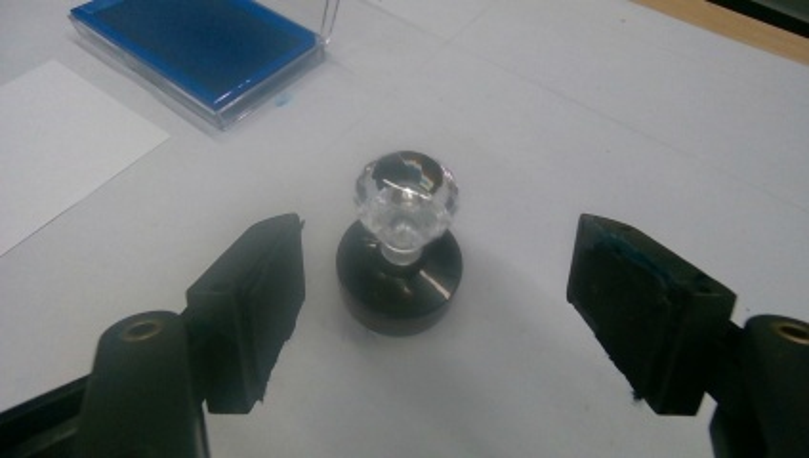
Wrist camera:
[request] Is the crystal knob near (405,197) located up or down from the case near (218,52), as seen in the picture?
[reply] down
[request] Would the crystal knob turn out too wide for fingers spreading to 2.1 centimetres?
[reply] yes
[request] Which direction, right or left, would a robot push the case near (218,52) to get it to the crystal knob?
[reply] right
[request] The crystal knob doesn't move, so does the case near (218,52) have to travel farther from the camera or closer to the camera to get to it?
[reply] closer
